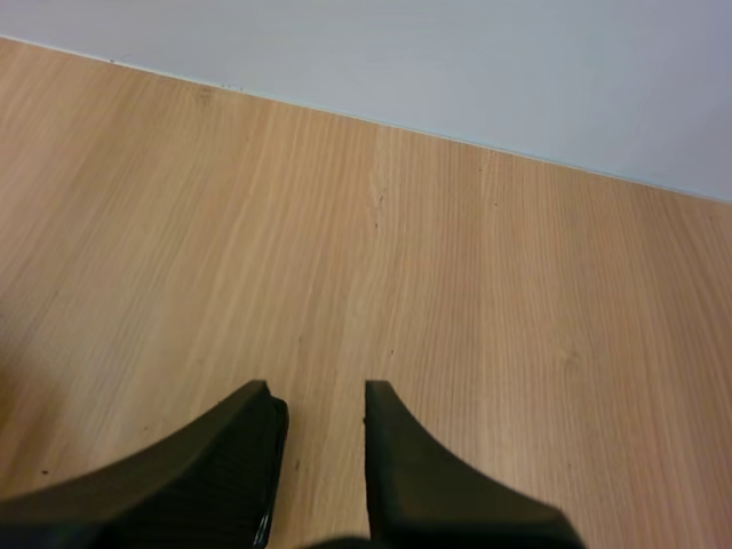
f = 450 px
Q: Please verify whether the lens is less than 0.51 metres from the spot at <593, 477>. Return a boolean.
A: True
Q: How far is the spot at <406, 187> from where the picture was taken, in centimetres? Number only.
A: 31.7
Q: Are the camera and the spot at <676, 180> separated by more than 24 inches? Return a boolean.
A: False
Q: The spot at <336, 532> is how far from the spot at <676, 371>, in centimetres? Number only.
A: 23.2
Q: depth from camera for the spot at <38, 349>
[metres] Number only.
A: 0.224
